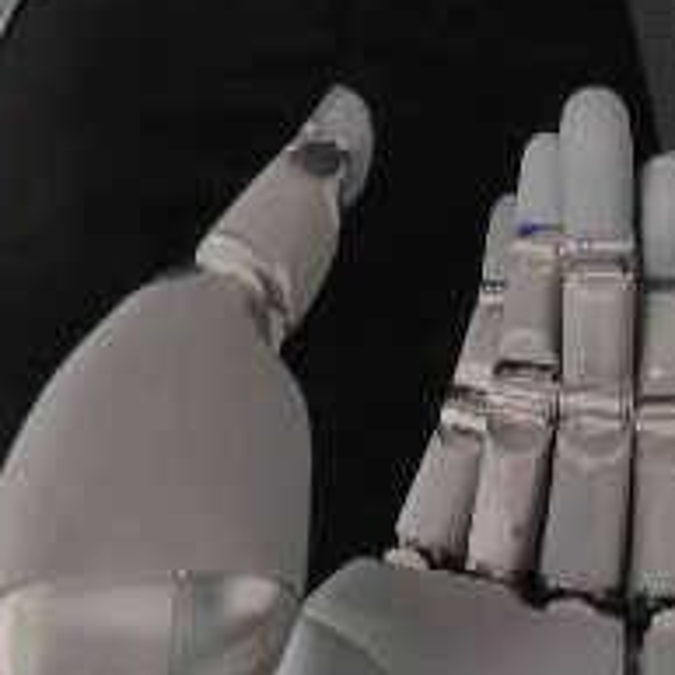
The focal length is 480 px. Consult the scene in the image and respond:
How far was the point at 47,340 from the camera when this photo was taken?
883 mm

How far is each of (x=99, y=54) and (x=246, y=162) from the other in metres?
0.595

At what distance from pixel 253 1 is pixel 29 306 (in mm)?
731

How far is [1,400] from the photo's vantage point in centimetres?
88.5

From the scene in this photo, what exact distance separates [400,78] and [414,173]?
0.168m

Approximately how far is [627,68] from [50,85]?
1376mm

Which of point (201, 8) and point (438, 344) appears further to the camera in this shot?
point (201, 8)

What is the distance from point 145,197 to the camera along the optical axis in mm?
899

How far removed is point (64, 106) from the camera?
105.3 centimetres

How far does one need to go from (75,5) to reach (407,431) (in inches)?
53.22

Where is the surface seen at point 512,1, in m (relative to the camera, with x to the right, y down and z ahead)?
(0.337, -0.522, 0.794)

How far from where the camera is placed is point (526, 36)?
2.522 ft

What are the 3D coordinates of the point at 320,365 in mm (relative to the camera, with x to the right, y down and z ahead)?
(-27, 34, 732)

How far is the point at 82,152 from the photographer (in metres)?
0.986

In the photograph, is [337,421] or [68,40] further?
[68,40]

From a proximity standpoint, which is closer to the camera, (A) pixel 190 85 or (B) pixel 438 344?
(B) pixel 438 344

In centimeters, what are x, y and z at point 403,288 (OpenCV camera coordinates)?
(10.2, -6.0, 72.7)

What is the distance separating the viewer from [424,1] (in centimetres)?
84.2

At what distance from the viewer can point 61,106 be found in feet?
3.467

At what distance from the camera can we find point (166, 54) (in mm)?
992

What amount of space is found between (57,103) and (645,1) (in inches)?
50.32
